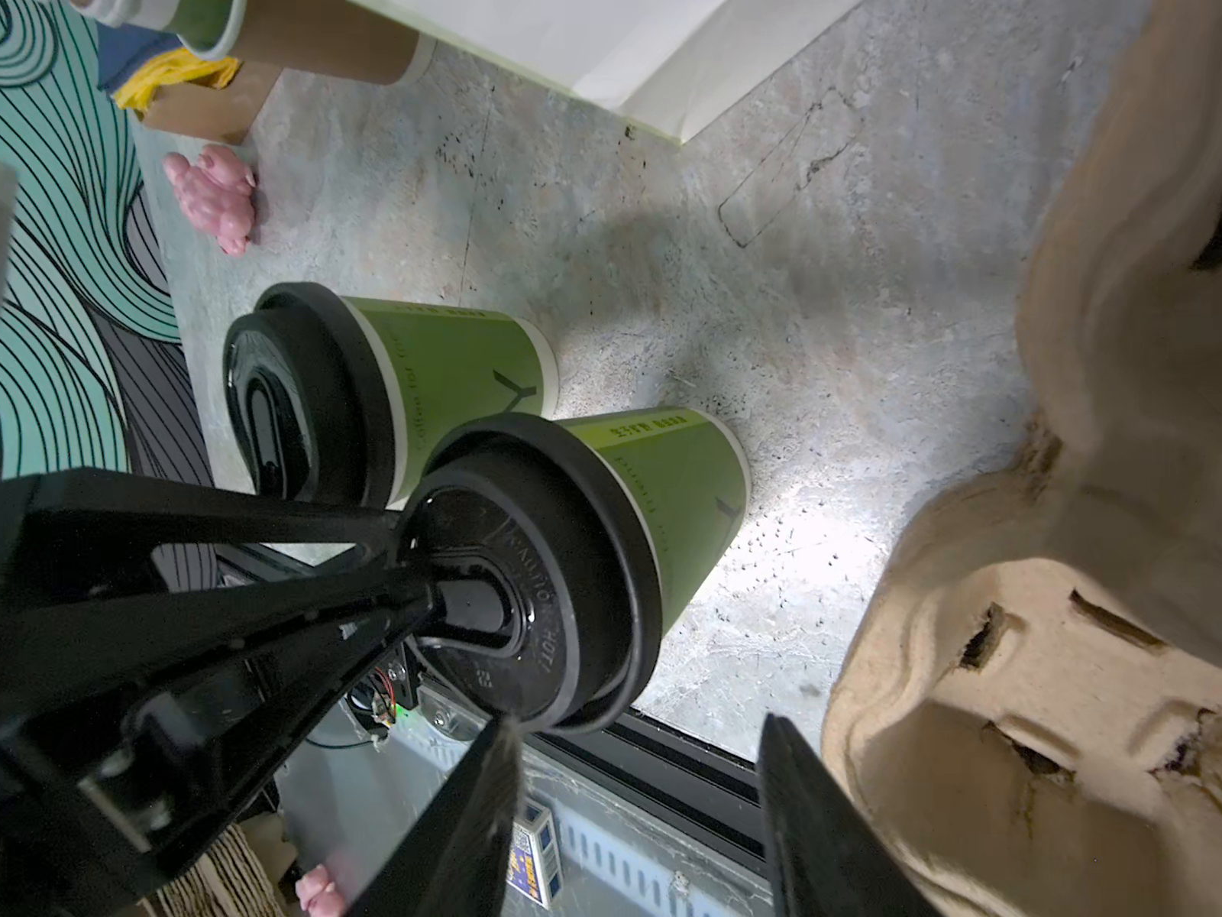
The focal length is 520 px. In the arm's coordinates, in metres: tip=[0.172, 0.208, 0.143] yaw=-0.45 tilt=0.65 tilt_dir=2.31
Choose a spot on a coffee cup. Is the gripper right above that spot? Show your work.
Coffee cup: at (451, 364)
Going straight down, the gripper lands at: (827, 516)
Error right in the picture ≈ -0.133 m
Error up in the picture ≈ 0.054 m
Picture right, in the arm's axes = (cos(yaw), sin(yaw)) = (cos(-0.45), sin(-0.45)) = (0.900, -0.435)
Picture up, in the arm's axes = (-sin(yaw), cos(yaw)) = (0.435, 0.900)
Move = error right * picture right + error up * picture up = -0.133 * (0.900, -0.435) + 0.054 * (0.435, 0.900) = (-0.096, 0.106) m
New position = tip + move = (0.172, 0.208) + (-0.096, 0.106) = (0.076, 0.314) m
Length of the move = sqrt((-0.096)^2 + 0.106^2) = 0.143 m
Lined up (within 0.02 m)? 0.143 >= 0.02, so no
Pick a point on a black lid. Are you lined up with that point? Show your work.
Black lid: at (580, 556)
Going straight down, the gripper lands at: (827, 516)
Error right in the picture ≈ -0.027 m
Error up in the picture ≈ 0.020 m, after correcting for the viewing angle (in raw pixels, the point is below the landing spot)
Picture right, in the arm's axes = (cos(yaw), sin(yaw)) = (cos(-0.45), sin(-0.45)) = (0.900, -0.435)
Picture up, in the arm's axes = (-sin(yaw), cos(yaw)) = (0.435, 0.900)
Move = error right * picture right + error up * picture up = -0.027 * (0.900, -0.435) + 0.020 * (0.435, 0.900) = (-0.016, 0.030) m
New position = tip + move = (0.172, 0.208) + (-0.016, 0.030) = (0.156, 0.238) m
Length of the move = sqrt((-0.016)^2 + 0.030^2) = 0.034 m
Lined up (within 0.02 m)? 0.034 >= 0.02, so no
